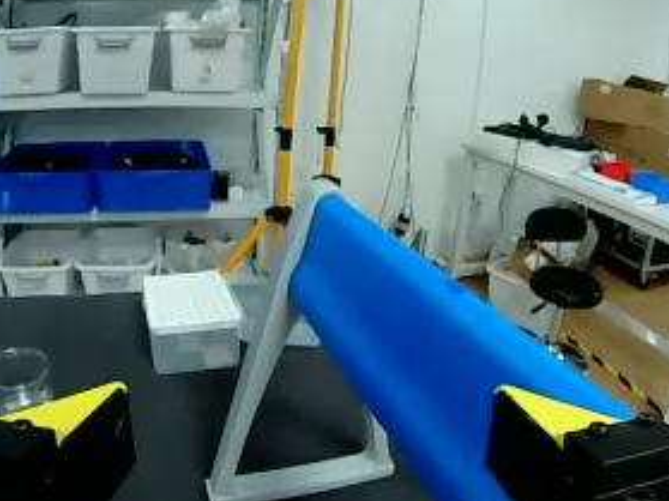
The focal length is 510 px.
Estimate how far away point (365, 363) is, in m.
0.22
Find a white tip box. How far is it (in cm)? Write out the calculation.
Position in the image: (190, 320)
Edge pixels: (147, 327), (242, 316)
Span in pixels = √((242 − 147)² + (327 − 316)²) = 96 px
Actual span ≈ 10.7 cm
Depth = focal length × actual span ÷ span in pixels = 510 × 10.7 ÷ 96 = 56.8 cm
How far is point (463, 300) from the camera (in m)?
0.18
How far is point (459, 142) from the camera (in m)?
2.78
